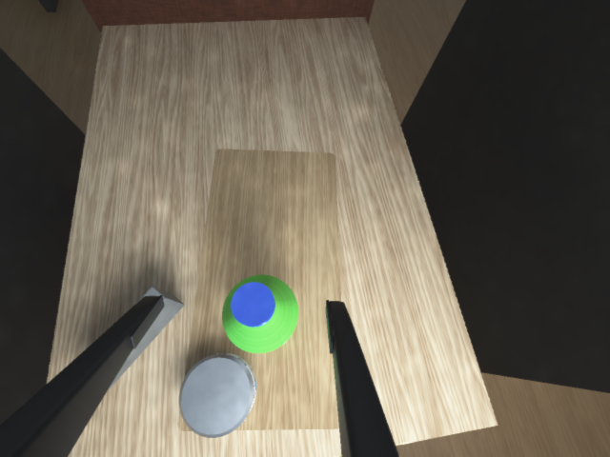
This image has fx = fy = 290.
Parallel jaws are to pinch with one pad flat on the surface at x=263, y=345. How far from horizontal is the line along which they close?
27°
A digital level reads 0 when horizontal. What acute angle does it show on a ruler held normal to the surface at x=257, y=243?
90°
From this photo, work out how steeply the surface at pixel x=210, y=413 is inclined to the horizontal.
0°
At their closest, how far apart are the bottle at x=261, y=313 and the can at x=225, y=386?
2.1 cm
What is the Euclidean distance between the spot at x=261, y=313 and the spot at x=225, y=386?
19.1 cm
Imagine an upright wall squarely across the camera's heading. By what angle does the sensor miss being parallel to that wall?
68°
